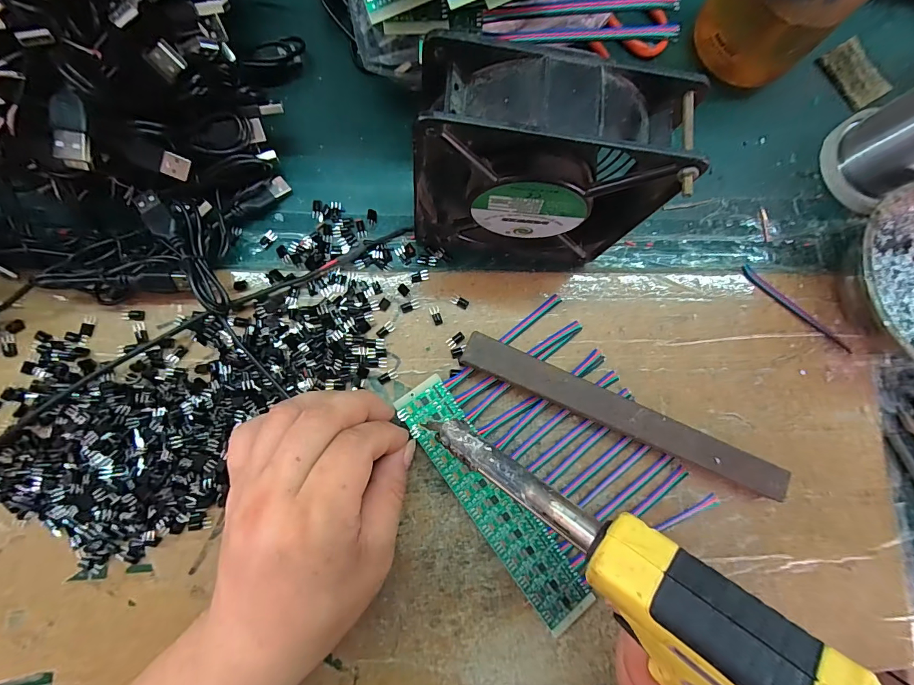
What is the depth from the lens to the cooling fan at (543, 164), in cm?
21.0
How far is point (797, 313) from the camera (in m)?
0.28
